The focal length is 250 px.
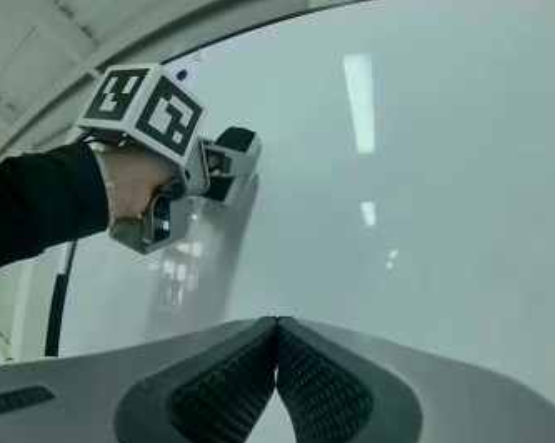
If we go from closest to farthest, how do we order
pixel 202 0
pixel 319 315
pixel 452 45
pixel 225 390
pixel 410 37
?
pixel 225 390 < pixel 319 315 < pixel 452 45 < pixel 410 37 < pixel 202 0

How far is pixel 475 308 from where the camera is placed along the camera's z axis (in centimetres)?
20.1

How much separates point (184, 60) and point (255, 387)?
2.205 ft

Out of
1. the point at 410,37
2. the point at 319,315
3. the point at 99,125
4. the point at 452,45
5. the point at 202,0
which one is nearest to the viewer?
the point at 99,125

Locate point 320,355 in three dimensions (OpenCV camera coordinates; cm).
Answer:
(1.5, 4.7, 8.4)

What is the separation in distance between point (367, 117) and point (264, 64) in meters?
0.240

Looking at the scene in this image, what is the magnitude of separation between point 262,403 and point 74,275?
51.3 centimetres

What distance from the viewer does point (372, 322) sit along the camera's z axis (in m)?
0.233

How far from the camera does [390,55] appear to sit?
1.059 ft

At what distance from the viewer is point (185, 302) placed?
1.030 feet

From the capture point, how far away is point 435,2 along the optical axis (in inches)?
12.89

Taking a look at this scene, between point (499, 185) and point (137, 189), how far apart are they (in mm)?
365

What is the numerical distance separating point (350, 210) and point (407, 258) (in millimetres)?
79

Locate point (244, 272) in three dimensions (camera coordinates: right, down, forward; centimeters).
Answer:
(-3.9, 6.1, 29.8)

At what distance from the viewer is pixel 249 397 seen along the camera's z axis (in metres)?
0.091

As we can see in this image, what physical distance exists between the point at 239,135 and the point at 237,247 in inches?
5.96

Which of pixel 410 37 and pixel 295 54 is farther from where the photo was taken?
pixel 295 54

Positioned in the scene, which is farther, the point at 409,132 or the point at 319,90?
the point at 319,90

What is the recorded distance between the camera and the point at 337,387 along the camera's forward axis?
0.246 feet

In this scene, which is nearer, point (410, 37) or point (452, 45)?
point (452, 45)

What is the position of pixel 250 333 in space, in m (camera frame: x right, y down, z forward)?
(-0.011, 0.046, 0.099)

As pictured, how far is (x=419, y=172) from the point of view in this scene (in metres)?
0.259

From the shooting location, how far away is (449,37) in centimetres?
29.5
